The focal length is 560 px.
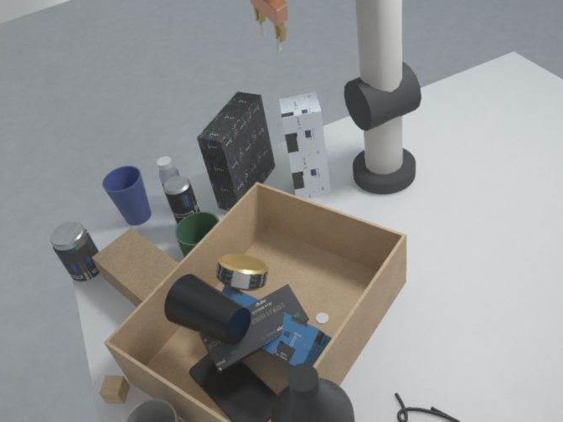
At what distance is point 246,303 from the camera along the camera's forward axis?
89.3 centimetres

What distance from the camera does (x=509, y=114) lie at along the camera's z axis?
1.273 m

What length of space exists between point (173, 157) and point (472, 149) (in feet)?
6.397

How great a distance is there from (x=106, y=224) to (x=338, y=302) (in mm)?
549

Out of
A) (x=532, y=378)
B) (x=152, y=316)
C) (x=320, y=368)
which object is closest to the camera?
(x=320, y=368)

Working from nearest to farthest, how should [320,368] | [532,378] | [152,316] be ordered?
[320,368] → [532,378] → [152,316]

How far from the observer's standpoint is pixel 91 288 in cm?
108.3

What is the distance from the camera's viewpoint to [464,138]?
123.7 centimetres

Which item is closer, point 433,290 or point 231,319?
point 231,319

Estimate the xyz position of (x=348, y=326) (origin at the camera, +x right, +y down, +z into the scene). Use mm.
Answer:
(95, 167, 813)

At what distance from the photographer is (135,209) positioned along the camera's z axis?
115.7 cm

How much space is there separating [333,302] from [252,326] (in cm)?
18.2

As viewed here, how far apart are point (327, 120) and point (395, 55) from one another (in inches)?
77.67

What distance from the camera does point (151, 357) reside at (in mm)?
940

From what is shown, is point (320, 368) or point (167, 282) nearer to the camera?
point (320, 368)

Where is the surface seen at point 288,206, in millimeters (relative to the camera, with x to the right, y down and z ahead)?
(13, -8, 1035)

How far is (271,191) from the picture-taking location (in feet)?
3.398

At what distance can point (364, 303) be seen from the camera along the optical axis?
0.842m

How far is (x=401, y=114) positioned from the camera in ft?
3.439

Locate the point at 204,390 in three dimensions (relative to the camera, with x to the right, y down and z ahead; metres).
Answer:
(-0.121, 0.283, 0.880)

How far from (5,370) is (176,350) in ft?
4.876

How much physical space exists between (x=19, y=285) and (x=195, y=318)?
189.9 centimetres

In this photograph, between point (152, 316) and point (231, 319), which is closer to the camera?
point (231, 319)
